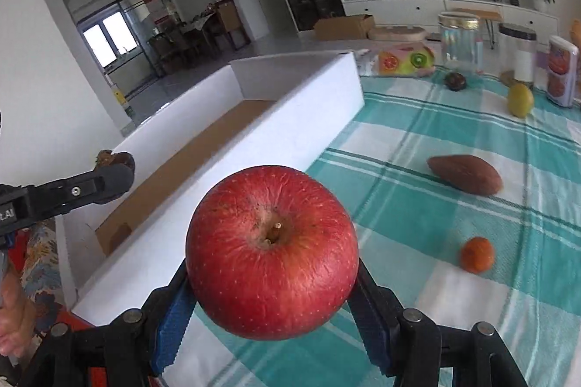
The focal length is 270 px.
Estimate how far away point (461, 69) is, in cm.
38.4
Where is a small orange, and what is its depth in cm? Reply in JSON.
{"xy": [479, 251], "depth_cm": 16.8}
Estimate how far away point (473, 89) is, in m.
0.35
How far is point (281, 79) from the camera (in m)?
0.48
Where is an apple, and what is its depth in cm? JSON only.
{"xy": [272, 250], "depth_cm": 8.1}
